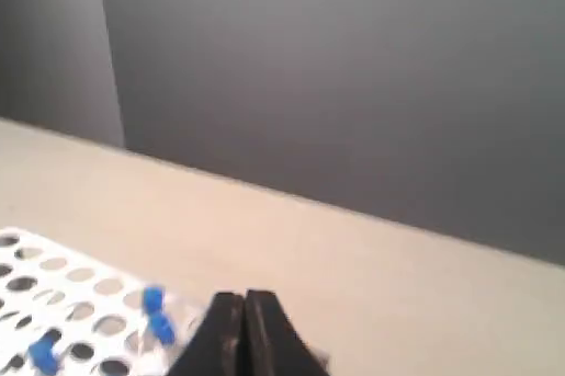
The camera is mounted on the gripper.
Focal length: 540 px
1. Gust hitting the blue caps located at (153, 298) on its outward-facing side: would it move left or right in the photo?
Right
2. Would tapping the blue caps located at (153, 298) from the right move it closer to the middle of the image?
No
